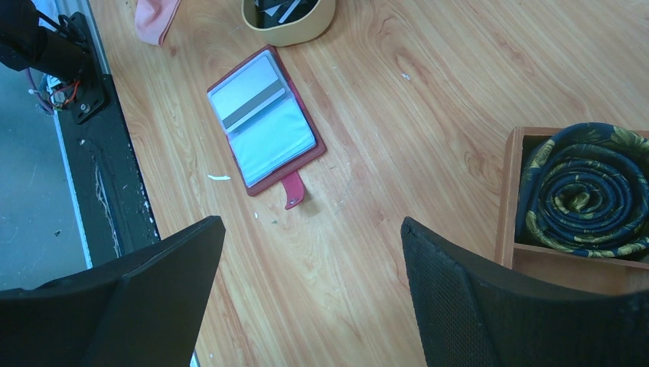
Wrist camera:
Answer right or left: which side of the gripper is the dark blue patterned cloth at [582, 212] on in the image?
right

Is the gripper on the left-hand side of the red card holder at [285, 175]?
no

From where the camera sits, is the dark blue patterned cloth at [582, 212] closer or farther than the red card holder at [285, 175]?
closer

